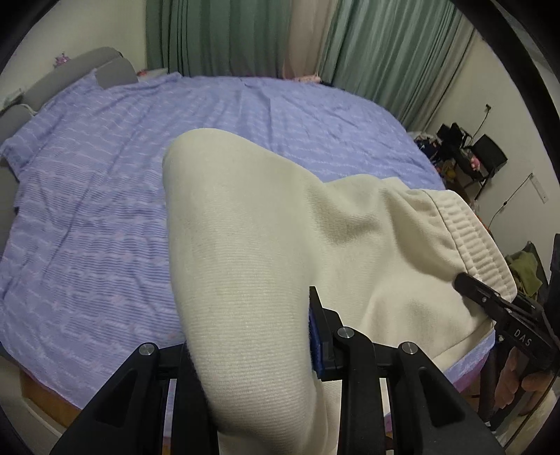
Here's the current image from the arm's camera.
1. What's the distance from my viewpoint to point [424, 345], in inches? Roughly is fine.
~5in
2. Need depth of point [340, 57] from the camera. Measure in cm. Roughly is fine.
~147cm
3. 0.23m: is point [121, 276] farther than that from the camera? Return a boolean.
true
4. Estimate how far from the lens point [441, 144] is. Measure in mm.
~1703mm
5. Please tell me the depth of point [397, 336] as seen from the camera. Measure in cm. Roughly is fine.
~14cm
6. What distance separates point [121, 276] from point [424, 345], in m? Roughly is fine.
~0.52m
